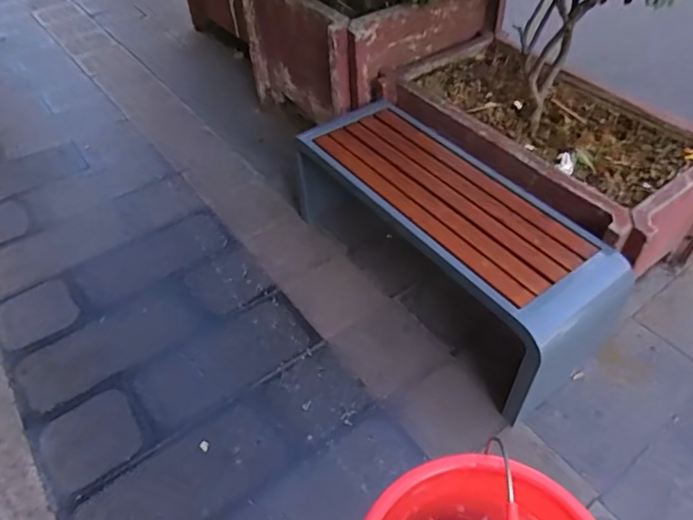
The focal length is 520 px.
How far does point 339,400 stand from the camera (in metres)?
1.66

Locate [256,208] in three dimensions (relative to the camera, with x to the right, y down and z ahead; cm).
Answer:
(-37.7, -21.8, 222.5)

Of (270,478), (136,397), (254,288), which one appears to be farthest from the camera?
(254,288)

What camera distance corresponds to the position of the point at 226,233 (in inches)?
85.34

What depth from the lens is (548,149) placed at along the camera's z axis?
68.43 inches

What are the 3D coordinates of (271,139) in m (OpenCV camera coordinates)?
(-0.343, -0.555, 2.434)

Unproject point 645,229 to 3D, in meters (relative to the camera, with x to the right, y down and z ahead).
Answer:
(0.824, -0.083, 1.391)

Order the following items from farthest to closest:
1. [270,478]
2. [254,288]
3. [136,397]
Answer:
1. [254,288]
2. [136,397]
3. [270,478]

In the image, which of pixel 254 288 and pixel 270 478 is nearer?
pixel 270 478

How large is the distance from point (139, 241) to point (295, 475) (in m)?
1.19

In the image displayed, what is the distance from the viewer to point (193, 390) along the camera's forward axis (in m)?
1.74

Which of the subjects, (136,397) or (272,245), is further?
(272,245)

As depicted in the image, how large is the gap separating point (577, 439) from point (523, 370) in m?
0.37

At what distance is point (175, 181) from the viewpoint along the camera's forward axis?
2.33 metres

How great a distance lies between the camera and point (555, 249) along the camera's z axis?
1.42m

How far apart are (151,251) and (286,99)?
0.97 m

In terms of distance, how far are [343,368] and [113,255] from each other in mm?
1071

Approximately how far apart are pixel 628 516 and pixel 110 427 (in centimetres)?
152.2

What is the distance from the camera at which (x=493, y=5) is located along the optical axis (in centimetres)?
213.2

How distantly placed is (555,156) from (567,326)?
621 millimetres

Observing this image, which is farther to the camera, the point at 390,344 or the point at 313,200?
the point at 313,200

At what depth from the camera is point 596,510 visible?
1391 mm

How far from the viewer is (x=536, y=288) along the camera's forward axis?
4.386 ft
